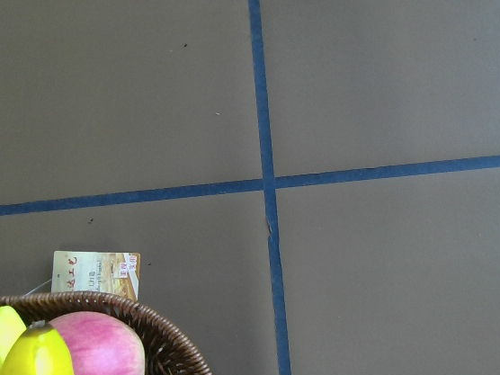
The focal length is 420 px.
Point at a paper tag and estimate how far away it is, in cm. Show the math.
Position in the image: (101, 272)
Edges: (53, 271), (138, 276)
Size in the image = √((138 - 53)² + (276 - 271)²) = 85 px
Real size ≈ 7.2 cm
Depth = focal length × real size / size in the image = 420 × 7.2 / 85 = 35.6 cm
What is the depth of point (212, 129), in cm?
36.4
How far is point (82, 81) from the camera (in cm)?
37.2
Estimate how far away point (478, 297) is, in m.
0.347
